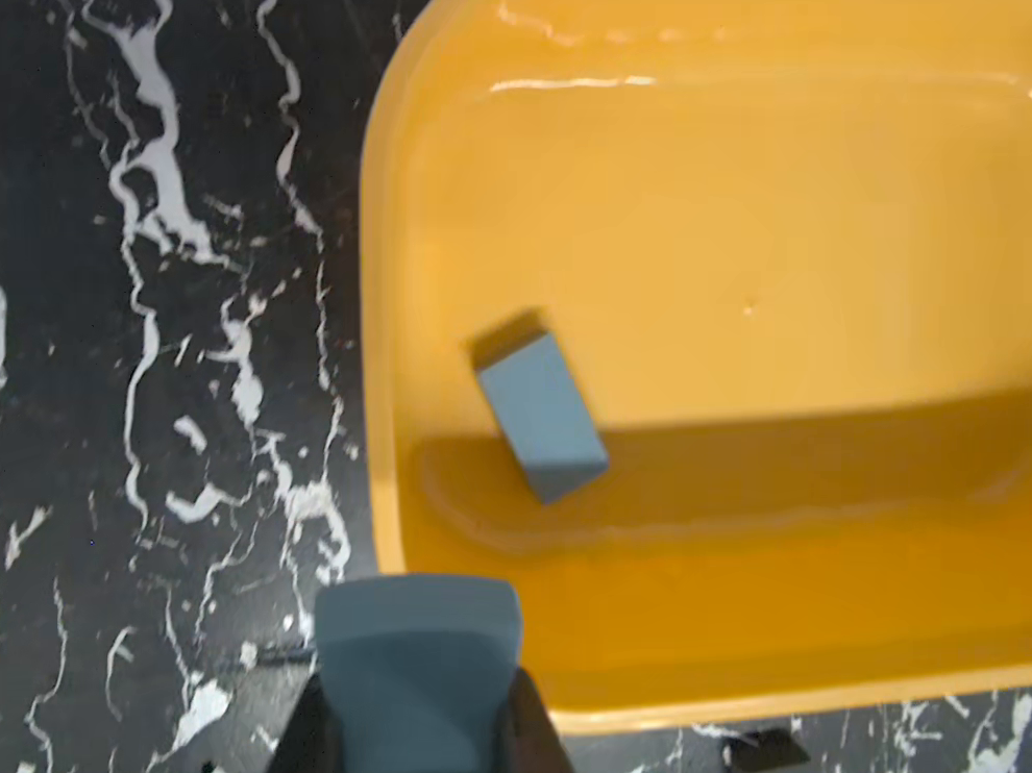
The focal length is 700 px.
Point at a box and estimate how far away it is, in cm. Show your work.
Location: (541, 407)
Edge pixels: (511, 351), (578, 488)
Size in pixels = sqrt((578 - 511)**2 + (488 - 351)**2) = 153 px
Real size ~ 4.4 cm
Depth = focal length * real size / size in pixels = 700 * 4.4 / 153 = 20.1 cm
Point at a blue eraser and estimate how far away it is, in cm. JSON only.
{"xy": [415, 634], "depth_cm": 8.2}
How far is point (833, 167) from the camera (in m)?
0.214
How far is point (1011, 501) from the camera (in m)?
0.226
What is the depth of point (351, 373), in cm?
21.0
